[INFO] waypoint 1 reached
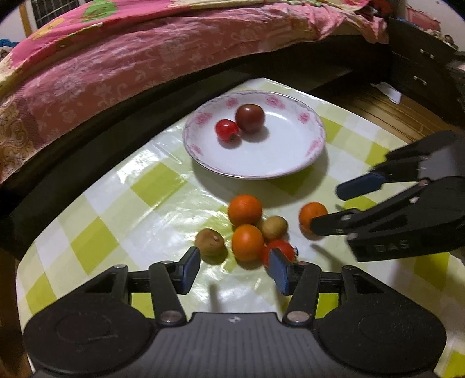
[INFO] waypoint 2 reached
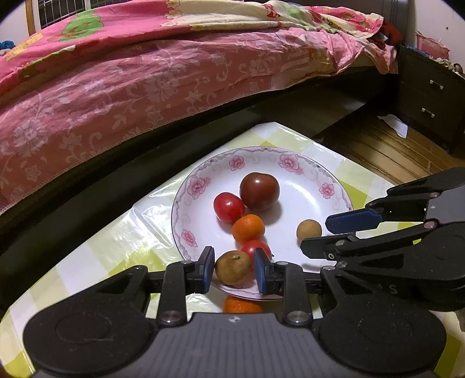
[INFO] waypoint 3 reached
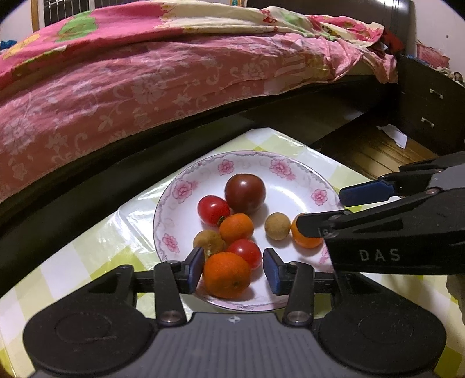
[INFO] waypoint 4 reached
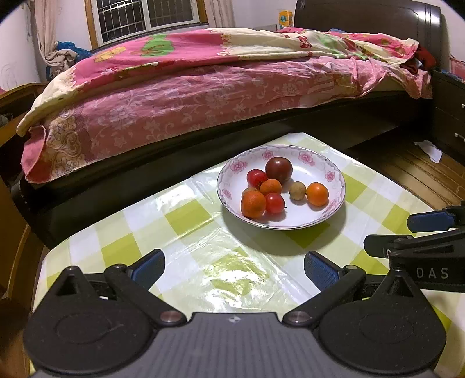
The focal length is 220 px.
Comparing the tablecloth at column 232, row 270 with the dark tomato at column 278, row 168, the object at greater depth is the dark tomato.
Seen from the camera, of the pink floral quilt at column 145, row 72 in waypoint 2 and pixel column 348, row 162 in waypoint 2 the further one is pixel column 348, row 162 in waypoint 2.
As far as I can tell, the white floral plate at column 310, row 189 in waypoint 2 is 24.2 cm from the camera.
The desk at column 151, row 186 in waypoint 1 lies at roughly 25.7 cm from the camera.
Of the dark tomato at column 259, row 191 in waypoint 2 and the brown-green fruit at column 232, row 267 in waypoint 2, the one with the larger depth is the dark tomato.
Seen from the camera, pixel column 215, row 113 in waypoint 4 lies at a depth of 35.5 cm.
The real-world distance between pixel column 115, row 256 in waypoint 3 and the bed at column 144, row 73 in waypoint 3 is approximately 20.3 cm.
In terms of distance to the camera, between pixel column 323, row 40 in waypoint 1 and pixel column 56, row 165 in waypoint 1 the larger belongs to pixel column 323, row 40 in waypoint 1.
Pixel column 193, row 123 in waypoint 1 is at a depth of 27.8 cm.
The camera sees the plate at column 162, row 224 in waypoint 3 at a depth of 19.1 cm.
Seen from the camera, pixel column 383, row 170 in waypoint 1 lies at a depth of 15.5 cm.
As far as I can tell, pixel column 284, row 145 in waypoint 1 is 27.3 cm from the camera.
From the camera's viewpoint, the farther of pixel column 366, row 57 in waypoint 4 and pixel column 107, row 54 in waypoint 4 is pixel column 366, row 57 in waypoint 4.
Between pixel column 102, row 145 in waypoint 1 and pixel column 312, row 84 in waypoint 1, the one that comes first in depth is pixel column 102, row 145 in waypoint 1.
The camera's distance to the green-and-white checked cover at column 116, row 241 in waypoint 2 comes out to 21.4 cm.
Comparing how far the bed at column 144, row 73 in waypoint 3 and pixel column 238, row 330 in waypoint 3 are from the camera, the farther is the bed at column 144, row 73 in waypoint 3.
